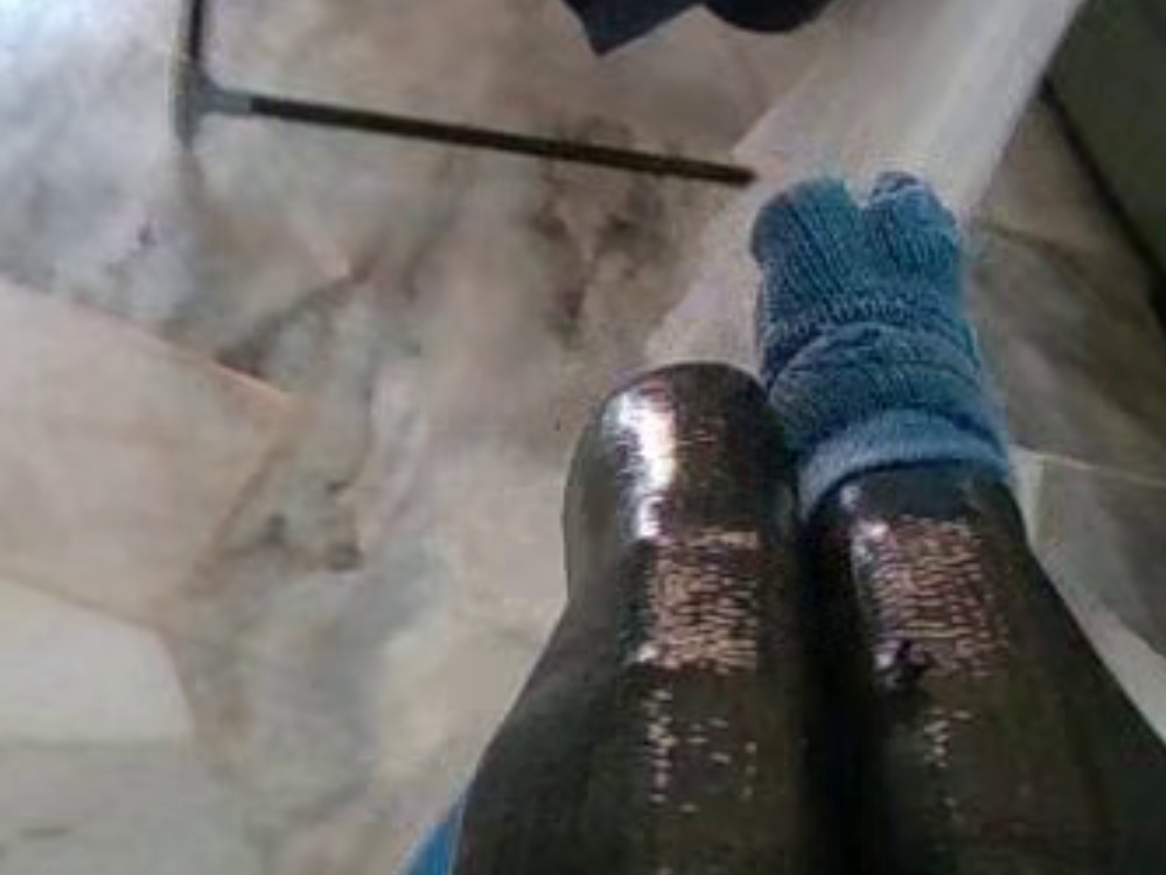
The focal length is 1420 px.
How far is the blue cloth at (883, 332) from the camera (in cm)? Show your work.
Real size: about 1.4 cm
Opposite edges: (760, 360), (965, 314)
Size in pixels = sqrt((965 - 760)^2 + (360 - 314)^2) = 210 px
Distance from the camera = focal length * real size / size in pixels = 1420 * 1.4 / 210 = 9.5 cm
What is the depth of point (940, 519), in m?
0.074
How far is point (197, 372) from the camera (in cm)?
95.5
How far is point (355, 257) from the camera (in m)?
1.074
